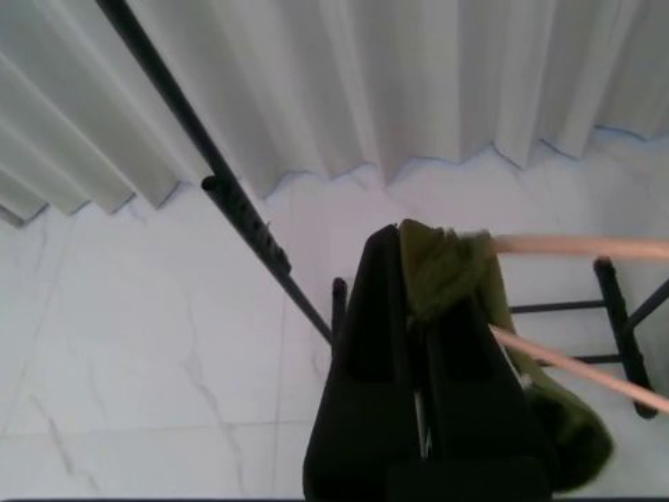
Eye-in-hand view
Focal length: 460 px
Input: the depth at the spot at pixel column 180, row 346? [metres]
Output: 1.328
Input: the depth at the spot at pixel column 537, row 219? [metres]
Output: 1.277
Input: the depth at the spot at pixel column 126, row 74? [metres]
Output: 1.153
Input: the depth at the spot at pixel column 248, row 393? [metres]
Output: 1.215
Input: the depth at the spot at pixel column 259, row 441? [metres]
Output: 1.149
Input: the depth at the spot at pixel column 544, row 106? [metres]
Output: 1.176
